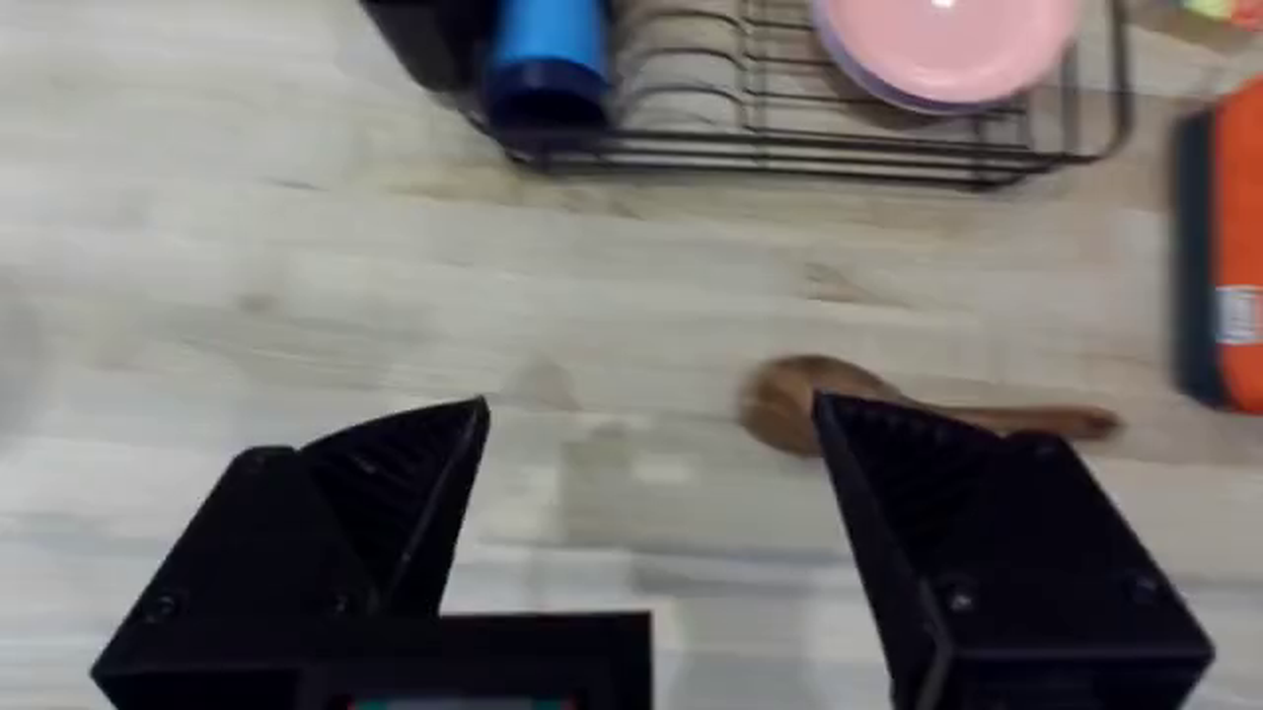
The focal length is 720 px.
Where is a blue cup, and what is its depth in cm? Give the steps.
Position in the image: (545, 81)
Edges: (488, 65), (606, 65)
Span in the image = 606 − 488 = 118 px
Real span ≈ 7.0 cm
Depth = focal length × real span / span in the image = 720 × 7.0 / 118 = 42.7 cm
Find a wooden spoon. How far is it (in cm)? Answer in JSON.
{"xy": [782, 383], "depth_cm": 48.0}
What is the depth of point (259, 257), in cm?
48.1
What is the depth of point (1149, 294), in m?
0.511
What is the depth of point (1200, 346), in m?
0.488
